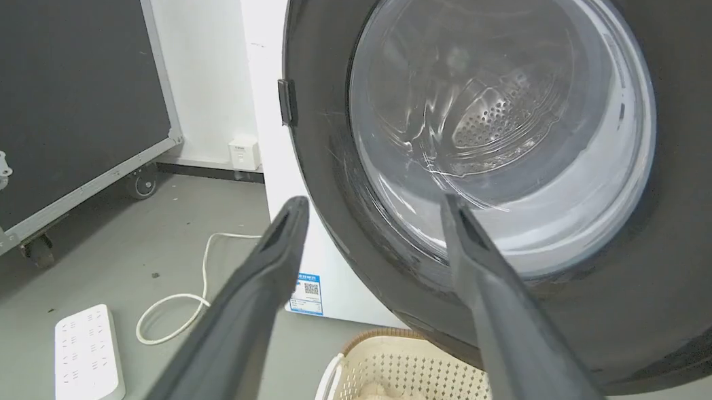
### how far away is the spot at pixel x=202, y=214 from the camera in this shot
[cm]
105.9 cm

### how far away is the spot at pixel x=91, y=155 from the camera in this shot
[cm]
88.4 cm

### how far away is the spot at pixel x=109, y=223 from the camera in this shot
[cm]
103.4 cm

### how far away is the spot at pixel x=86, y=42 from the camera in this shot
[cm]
81.8 cm

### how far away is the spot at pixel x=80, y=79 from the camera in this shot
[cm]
82.2 cm

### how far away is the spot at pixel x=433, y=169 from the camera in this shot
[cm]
49.3 cm

